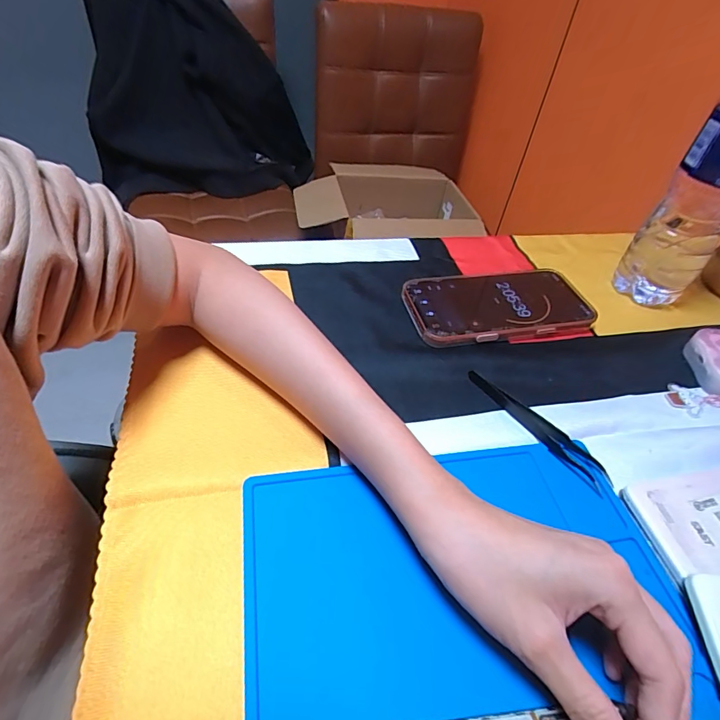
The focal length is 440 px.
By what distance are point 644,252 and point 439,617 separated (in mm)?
392

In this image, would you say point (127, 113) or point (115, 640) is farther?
point (127, 113)

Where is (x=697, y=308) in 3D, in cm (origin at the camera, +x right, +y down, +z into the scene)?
(33.9, -5.2, 44.1)

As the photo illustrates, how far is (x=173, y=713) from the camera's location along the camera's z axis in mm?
187

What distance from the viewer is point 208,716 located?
0.187 metres

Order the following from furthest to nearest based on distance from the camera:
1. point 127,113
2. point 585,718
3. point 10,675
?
point 127,113, point 10,675, point 585,718

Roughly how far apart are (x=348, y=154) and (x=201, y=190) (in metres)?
0.413

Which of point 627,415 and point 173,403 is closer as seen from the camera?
point 173,403

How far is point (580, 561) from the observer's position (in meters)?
0.190

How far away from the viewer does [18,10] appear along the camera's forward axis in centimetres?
109.0

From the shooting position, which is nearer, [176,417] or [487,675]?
[487,675]

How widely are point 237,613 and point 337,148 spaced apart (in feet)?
4.029

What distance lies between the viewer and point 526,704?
19.8cm

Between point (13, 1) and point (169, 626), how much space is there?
1.546m

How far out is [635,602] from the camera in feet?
0.592

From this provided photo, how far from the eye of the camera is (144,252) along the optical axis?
273 mm

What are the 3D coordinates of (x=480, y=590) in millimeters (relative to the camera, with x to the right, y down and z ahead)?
(53, 102, 193)

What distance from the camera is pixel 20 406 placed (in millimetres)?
211

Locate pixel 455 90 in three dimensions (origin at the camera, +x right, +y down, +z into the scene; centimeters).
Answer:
(23.6, -66.4, 108.2)

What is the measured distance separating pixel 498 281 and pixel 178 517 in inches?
13.16

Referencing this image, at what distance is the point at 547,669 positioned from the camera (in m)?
0.181

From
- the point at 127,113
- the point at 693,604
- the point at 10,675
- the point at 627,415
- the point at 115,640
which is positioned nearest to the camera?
the point at 115,640

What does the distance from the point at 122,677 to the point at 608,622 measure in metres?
0.213
